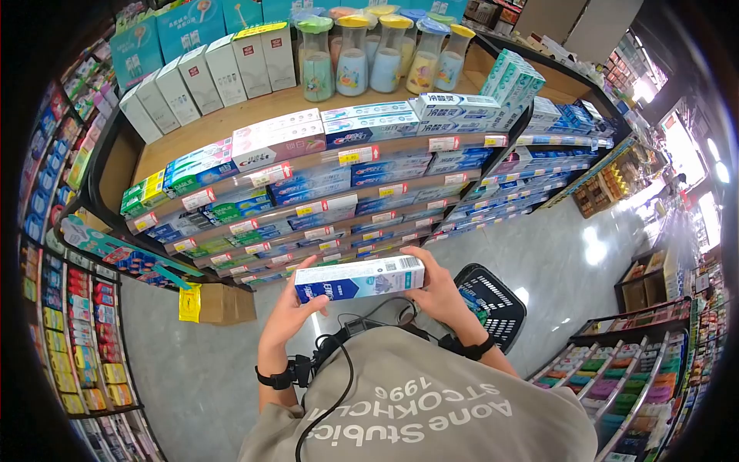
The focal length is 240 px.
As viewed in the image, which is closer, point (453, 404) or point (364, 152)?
point (453, 404)

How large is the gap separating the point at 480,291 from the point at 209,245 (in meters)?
1.562

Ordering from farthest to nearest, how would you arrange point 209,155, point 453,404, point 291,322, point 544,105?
1. point 544,105
2. point 209,155
3. point 291,322
4. point 453,404

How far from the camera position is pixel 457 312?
38.0 cm

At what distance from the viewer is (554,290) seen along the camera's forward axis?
1.700 m

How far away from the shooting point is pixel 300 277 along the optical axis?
379mm

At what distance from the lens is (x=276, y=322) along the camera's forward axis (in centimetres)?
35.0

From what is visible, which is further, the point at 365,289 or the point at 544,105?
the point at 544,105

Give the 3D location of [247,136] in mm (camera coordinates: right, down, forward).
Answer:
(-277, -208, 412)

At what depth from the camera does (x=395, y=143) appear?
1.813 feet

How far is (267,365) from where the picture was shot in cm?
33.9

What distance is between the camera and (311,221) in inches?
30.96

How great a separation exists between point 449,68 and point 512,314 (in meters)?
1.327

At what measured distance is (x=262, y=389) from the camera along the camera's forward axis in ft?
1.090

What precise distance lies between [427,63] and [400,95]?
0.405 ft

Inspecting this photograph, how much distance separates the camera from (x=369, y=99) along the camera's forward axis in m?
0.554

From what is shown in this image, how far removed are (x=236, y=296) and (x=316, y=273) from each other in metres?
1.109

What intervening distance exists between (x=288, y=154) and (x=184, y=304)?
1.114m

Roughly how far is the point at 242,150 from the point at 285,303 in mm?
316

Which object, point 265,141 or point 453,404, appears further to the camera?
point 265,141

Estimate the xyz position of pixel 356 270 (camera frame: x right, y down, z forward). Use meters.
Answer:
(-0.036, 0.057, 0.381)

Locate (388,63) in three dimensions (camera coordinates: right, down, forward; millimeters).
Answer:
(24, -444, 495)

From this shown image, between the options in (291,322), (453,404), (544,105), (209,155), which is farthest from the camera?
(544,105)
